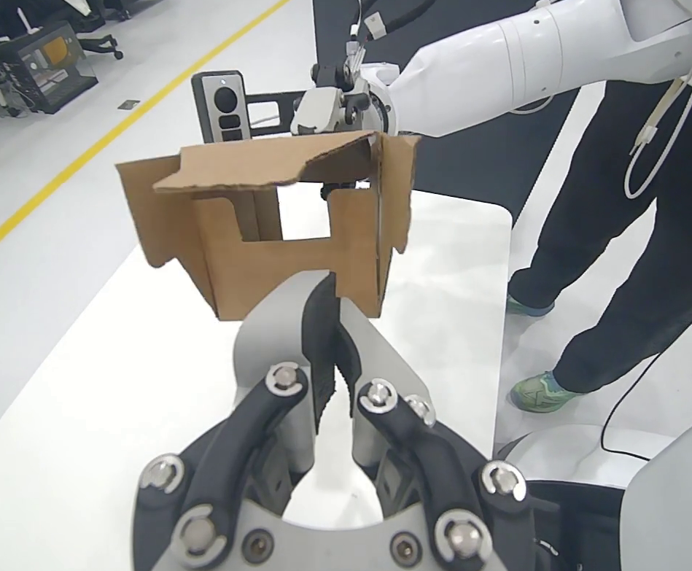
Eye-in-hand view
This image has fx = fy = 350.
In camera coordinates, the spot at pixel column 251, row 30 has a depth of 301.3 cm.
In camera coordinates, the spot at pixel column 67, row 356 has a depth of 45.6 cm.
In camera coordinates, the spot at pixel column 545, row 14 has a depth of 31.5 cm.
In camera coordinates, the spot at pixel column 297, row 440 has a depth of 8.7 cm.
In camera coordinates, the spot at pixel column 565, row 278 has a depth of 103.0 cm.
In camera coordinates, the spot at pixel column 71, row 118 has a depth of 218.2 cm.
